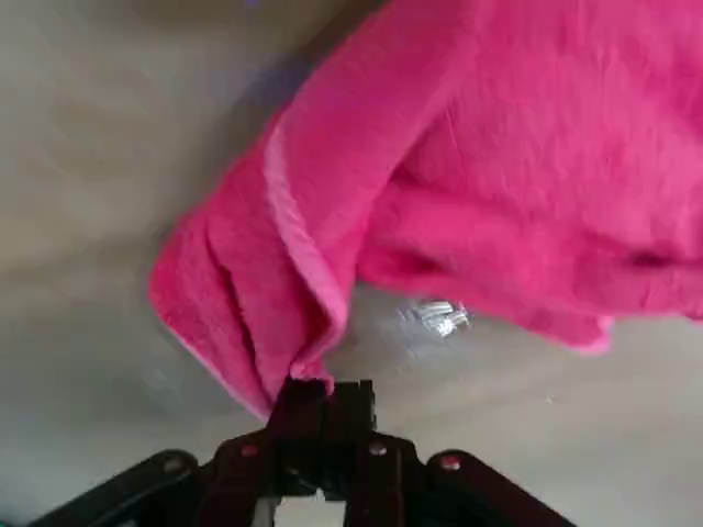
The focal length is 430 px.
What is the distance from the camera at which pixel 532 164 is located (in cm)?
12.8

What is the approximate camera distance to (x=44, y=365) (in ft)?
0.50

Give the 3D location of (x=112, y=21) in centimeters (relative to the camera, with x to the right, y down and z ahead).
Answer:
(-5.2, -5.3, 9.1)

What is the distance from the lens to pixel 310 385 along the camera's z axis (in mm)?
136

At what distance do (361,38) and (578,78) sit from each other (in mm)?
62

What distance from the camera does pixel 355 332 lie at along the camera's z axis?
172mm

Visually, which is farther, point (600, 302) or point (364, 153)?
point (600, 302)

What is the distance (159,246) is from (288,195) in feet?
0.15

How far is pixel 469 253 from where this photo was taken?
0.452 ft

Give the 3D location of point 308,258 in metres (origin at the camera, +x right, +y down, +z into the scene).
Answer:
(-0.014, -0.003, 0.127)

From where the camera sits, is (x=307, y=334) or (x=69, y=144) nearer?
(x=69, y=144)

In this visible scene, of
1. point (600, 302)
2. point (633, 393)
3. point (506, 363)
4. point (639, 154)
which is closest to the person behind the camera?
point (639, 154)

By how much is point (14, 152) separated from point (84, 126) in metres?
0.02

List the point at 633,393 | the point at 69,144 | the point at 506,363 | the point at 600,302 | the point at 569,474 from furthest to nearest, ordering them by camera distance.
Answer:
the point at 569,474 > the point at 633,393 > the point at 506,363 > the point at 600,302 > the point at 69,144

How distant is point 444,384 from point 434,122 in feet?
0.41

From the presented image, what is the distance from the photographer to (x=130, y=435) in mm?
187

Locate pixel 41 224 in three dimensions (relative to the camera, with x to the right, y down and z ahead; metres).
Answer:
(-0.088, -0.012, 0.117)

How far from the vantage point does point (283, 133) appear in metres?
0.12

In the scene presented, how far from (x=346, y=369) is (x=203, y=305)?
0.07 meters

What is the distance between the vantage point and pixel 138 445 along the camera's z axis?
193mm

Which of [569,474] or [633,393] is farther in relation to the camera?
[569,474]

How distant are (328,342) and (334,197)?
4.9cm

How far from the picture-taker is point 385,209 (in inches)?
5.24
